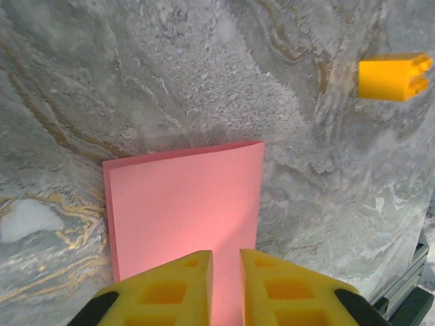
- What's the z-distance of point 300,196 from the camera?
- That's 22.4 centimetres.
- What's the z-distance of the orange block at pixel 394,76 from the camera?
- That's 20.5 centimetres.
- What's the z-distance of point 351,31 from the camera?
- That's 20.5 centimetres.
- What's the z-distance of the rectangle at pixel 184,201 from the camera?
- That's 14.4 centimetres.
